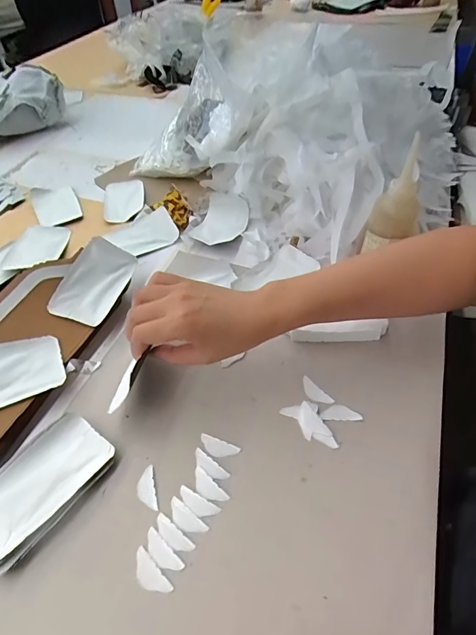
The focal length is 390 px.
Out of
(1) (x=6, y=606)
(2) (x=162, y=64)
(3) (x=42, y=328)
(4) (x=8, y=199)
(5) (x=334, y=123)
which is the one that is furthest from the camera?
(2) (x=162, y=64)

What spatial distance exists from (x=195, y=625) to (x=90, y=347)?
291 millimetres

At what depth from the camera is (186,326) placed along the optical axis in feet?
1.11

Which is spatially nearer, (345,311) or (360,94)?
(345,311)

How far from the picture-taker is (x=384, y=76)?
24.17 inches

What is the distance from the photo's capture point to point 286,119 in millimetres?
577

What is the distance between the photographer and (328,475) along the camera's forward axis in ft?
1.15

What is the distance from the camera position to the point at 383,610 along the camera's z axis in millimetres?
286

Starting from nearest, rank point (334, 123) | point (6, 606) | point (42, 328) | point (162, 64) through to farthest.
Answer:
point (6, 606), point (42, 328), point (334, 123), point (162, 64)

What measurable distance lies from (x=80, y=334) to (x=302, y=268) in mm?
299

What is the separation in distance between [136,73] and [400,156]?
0.83m

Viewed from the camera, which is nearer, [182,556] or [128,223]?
[182,556]

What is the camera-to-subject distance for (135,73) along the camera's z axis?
1.06 meters

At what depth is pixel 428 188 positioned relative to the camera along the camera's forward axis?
0.58 m

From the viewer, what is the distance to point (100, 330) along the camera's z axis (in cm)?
46.7

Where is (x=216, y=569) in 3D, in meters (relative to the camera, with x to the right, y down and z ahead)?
(-0.017, 0.200, 0.308)

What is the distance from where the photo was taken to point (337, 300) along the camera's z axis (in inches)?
14.13

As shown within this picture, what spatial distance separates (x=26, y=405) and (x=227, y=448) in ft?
0.68

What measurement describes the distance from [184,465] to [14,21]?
242.5 cm

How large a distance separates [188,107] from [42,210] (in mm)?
296

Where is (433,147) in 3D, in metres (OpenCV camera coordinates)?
(0.315, -0.274, 0.627)

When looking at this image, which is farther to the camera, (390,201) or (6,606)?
(390,201)

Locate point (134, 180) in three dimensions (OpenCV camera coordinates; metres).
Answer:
(-0.185, -0.246, 0.697)
